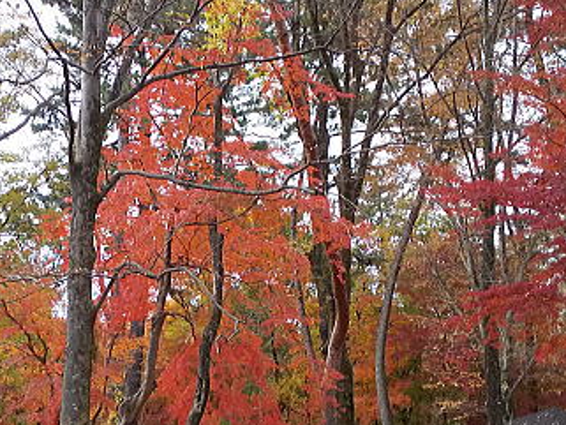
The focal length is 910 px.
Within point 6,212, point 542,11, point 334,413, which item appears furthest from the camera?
point 6,212

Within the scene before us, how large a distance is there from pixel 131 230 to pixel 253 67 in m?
3.63

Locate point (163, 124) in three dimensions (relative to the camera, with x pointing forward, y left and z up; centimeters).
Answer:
(1482, 195, 143)

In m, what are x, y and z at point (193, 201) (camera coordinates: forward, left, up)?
(13.48, 1.33, 0.16)

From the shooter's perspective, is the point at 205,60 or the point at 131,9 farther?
the point at 205,60

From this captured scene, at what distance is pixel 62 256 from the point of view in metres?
17.8

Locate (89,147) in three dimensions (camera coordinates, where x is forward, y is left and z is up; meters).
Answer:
(10.46, 2.24, 0.75)

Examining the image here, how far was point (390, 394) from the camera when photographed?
27210 millimetres

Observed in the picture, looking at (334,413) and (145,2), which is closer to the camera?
(145,2)

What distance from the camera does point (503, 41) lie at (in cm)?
1925

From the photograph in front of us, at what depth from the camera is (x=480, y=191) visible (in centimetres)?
1213

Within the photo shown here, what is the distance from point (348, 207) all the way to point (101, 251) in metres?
5.42

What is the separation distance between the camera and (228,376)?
63.5 ft

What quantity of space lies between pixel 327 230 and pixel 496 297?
5.10 metres

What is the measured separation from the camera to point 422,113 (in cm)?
1932

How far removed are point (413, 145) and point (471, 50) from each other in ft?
7.51

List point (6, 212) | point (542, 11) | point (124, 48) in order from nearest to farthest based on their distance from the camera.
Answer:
point (124, 48), point (542, 11), point (6, 212)

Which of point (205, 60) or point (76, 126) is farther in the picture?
point (205, 60)

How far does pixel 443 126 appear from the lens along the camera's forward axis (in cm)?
2079

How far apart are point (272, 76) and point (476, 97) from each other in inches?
196

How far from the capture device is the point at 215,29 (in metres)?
13.8

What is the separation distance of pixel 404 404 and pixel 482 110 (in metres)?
11.9

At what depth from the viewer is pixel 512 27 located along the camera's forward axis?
19106mm
